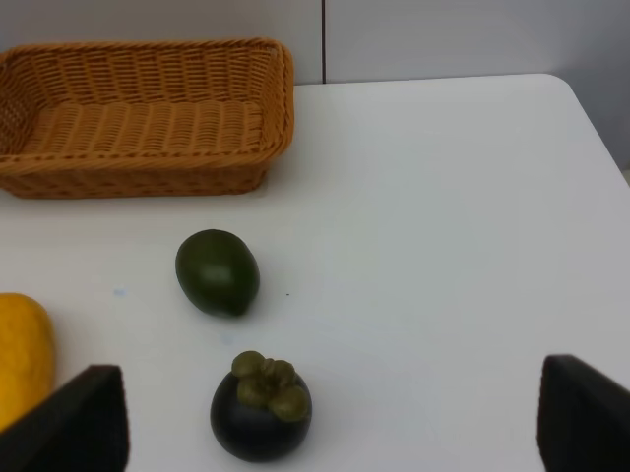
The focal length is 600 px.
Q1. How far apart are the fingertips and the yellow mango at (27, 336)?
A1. 333 mm

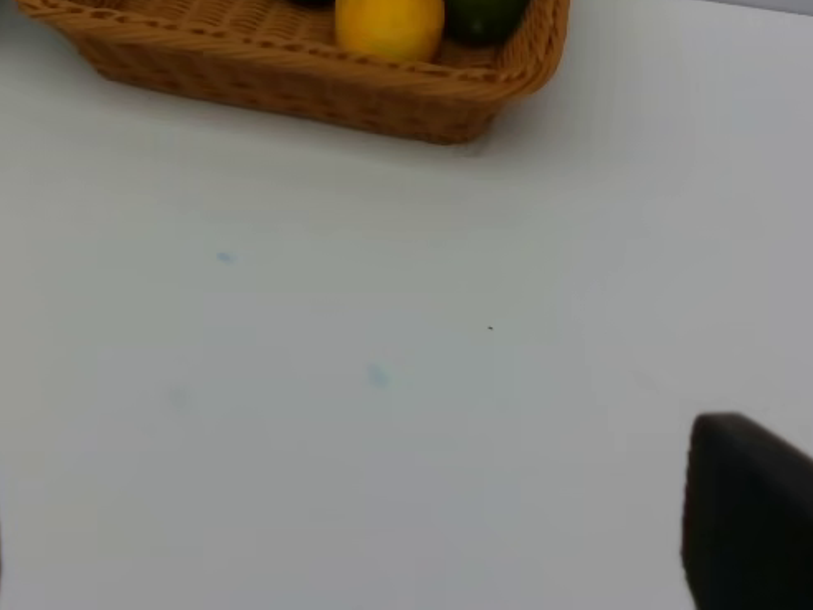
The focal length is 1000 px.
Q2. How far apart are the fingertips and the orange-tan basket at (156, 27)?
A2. 448 mm

